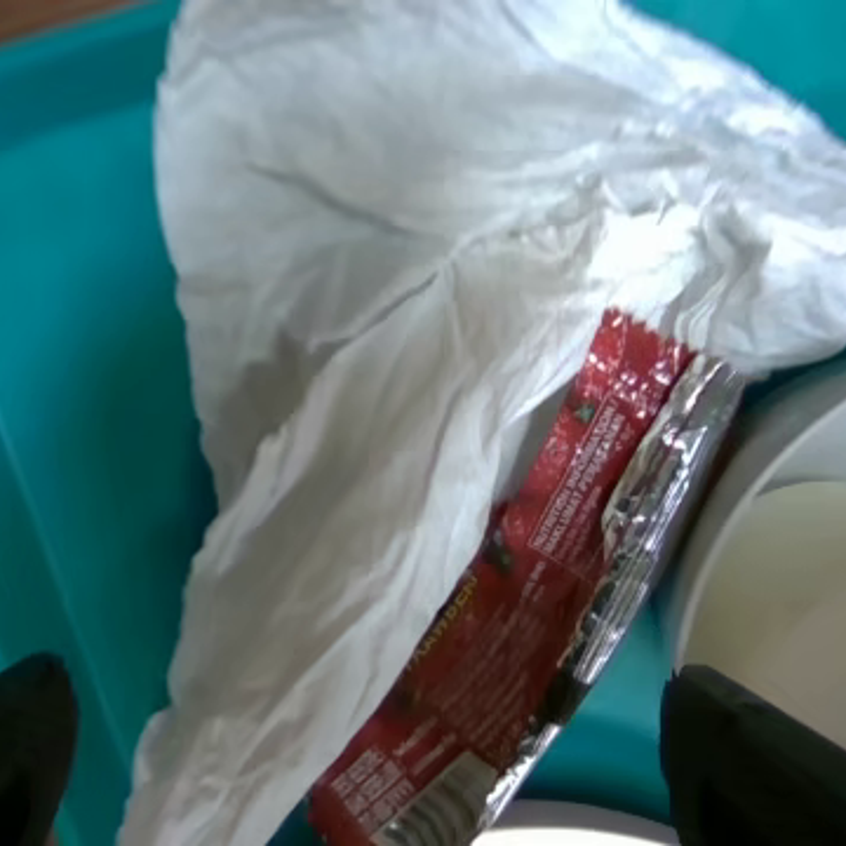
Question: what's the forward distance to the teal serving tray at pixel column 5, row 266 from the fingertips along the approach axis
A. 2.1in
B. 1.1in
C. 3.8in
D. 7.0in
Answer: C

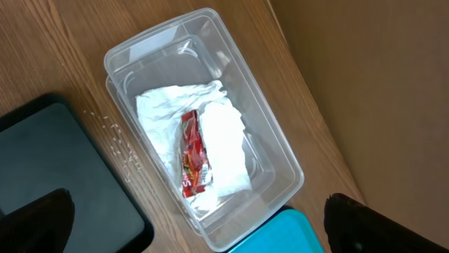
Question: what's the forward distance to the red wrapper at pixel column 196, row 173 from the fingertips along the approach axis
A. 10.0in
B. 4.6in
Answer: A

